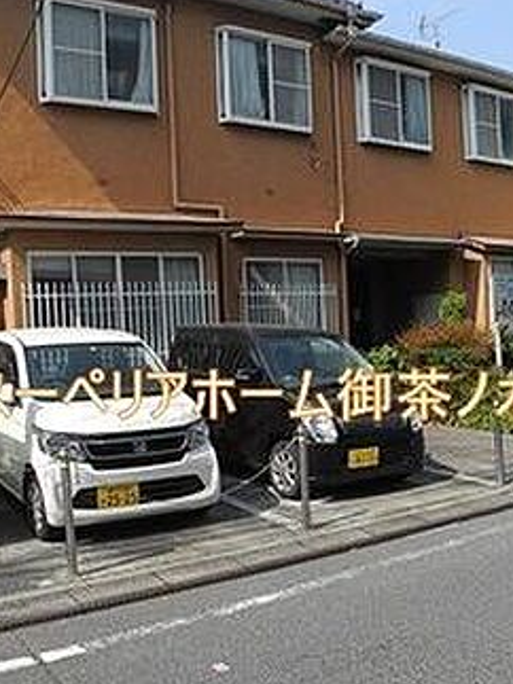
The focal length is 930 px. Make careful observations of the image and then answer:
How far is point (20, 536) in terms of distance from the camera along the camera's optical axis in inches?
316

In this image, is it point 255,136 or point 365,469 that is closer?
point 365,469

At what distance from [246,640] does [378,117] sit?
1334 cm

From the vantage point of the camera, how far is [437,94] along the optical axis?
18.1 metres

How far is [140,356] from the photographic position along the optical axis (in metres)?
9.70

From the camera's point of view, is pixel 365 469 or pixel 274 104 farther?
pixel 274 104

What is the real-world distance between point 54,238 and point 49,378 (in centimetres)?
430

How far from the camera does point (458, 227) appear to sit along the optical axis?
18.2m

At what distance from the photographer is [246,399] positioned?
1008 centimetres

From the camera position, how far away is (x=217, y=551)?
287 inches

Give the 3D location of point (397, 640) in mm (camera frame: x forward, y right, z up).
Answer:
(5136, 794, -1683)

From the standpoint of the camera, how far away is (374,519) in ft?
27.0

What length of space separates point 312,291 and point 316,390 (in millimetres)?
6377

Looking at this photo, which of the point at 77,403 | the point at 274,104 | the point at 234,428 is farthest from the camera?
the point at 274,104

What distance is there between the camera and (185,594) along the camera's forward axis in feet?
20.7

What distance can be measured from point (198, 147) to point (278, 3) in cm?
275

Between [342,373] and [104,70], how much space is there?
21.3ft

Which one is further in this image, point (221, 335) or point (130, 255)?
point (130, 255)

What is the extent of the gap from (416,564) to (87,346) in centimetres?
426

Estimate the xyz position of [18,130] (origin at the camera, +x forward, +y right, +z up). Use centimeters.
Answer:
(1323, -327, 290)

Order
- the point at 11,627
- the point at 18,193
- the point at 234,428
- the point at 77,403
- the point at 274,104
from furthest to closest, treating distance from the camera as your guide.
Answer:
the point at 274,104 > the point at 18,193 > the point at 234,428 > the point at 77,403 > the point at 11,627

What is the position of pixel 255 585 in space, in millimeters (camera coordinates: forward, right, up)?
(6445, -8, -1707)

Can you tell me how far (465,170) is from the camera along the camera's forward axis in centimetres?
1842
